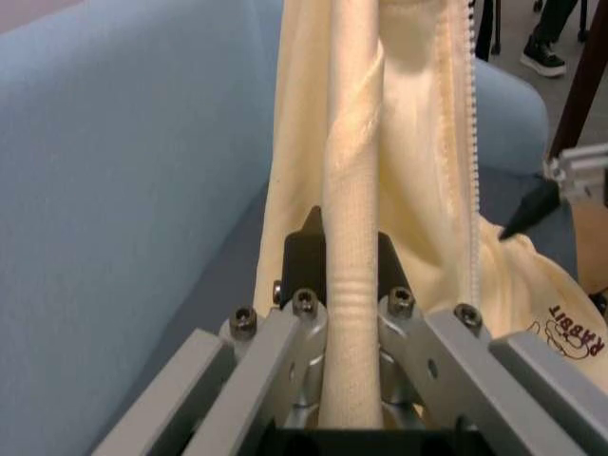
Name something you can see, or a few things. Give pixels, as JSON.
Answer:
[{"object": "white zip", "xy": [465, 142]}]

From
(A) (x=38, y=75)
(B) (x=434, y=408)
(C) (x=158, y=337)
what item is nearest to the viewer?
(B) (x=434, y=408)

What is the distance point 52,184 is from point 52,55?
12.6cm

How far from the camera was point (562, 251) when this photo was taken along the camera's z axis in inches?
19.89

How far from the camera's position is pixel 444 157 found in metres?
0.150

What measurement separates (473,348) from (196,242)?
0.597 m

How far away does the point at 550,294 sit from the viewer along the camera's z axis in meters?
0.369

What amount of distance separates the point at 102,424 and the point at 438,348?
57.2 cm

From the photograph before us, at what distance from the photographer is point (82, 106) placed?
41.7 cm

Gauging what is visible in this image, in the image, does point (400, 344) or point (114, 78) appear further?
point (114, 78)

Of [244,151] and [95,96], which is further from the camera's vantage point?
[244,151]

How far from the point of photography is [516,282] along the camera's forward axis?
38.0cm

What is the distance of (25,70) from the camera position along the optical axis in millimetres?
370

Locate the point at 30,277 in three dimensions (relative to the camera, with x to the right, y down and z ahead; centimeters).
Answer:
(-33.8, 4.5, 38.2)

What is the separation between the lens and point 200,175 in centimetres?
60.9

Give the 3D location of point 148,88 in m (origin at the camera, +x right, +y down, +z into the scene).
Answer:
(-0.248, -0.173, 0.499)

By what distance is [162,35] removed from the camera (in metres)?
0.517

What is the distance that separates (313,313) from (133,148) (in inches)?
19.26
